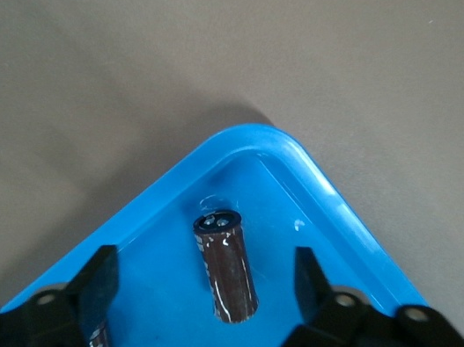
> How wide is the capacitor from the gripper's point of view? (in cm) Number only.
2.4
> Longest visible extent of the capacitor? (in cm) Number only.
6.5
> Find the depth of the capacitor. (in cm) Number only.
19.2
